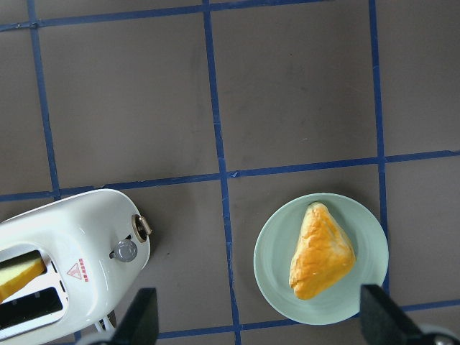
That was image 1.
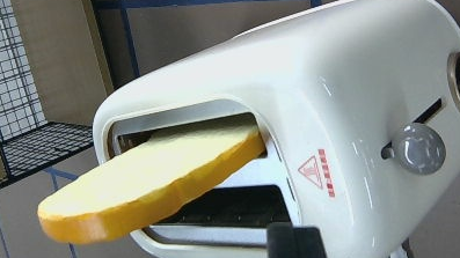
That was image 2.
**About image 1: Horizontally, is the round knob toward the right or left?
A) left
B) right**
A) left

